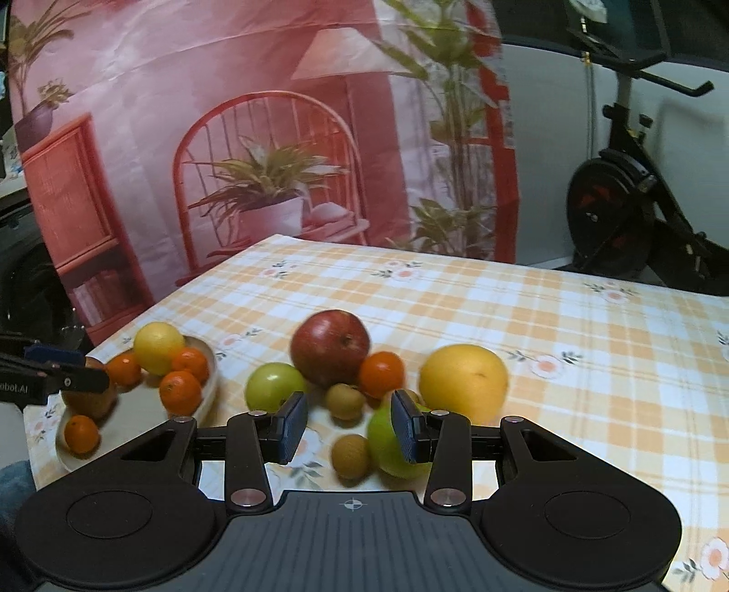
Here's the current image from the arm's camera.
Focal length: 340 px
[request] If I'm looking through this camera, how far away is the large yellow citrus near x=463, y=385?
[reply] 19.0 centimetres
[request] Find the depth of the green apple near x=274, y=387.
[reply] 22.9 centimetres
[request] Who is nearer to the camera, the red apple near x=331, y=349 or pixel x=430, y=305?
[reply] the red apple near x=331, y=349
